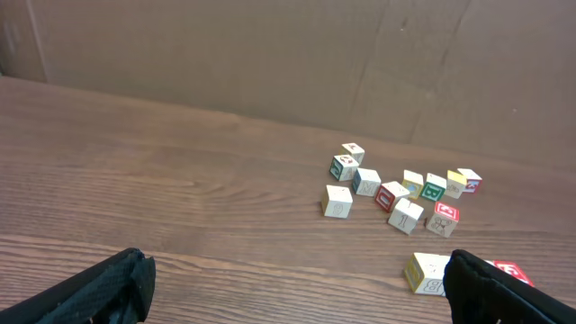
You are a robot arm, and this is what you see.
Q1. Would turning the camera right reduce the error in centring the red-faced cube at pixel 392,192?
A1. yes

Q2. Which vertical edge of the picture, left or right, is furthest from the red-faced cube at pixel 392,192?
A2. left

